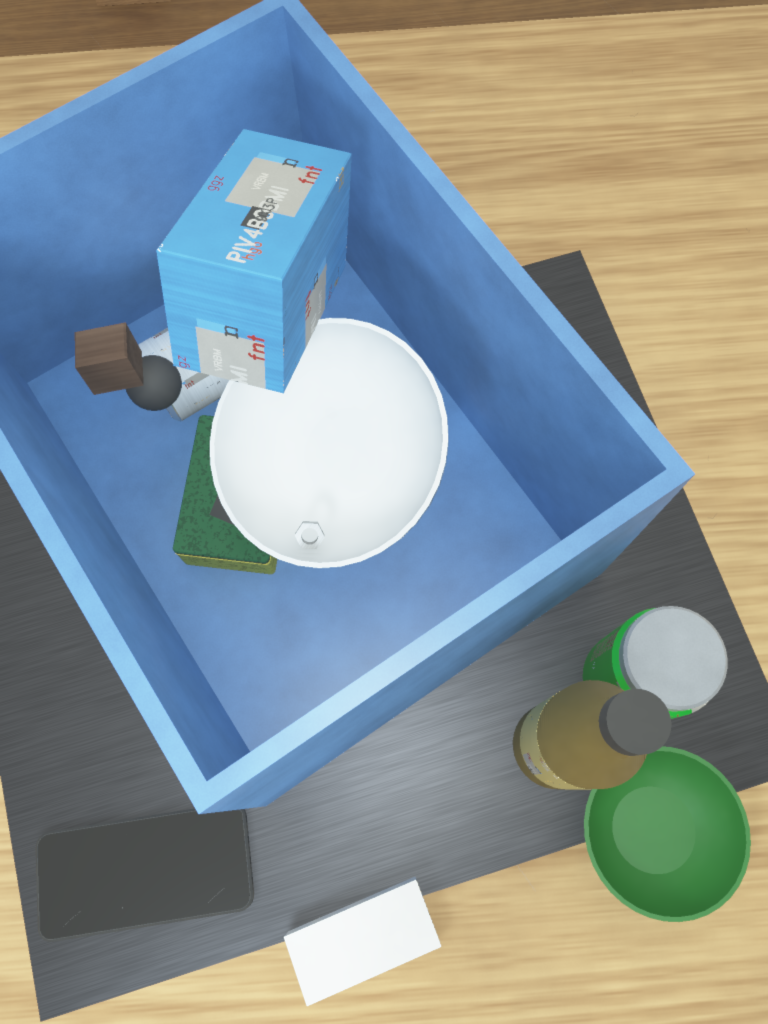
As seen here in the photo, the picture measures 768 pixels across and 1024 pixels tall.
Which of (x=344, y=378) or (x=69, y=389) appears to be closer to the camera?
(x=344, y=378)

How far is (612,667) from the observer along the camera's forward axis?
0.550 metres

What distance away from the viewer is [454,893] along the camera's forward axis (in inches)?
23.66

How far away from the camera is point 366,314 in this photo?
734 mm

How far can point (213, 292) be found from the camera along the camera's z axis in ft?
1.501

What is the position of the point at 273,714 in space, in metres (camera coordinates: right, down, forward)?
(-0.080, 0.147, 0.636)

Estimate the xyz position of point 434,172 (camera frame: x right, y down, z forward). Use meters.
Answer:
(0.030, -0.200, 0.516)

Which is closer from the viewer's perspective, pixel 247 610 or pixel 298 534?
pixel 298 534

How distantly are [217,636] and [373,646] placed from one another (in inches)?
4.59

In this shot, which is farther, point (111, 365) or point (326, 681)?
point (326, 681)

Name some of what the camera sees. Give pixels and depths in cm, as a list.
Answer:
- jar (663,658): 53.1 cm
- block (108,358): 57.4 cm

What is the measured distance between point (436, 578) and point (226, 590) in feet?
0.522

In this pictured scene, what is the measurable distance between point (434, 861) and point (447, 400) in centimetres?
34.7

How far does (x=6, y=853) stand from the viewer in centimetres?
61.3

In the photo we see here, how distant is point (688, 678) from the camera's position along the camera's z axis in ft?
1.728

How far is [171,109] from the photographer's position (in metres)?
0.573

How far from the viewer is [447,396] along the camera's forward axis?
710 millimetres

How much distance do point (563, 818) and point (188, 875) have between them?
262 mm
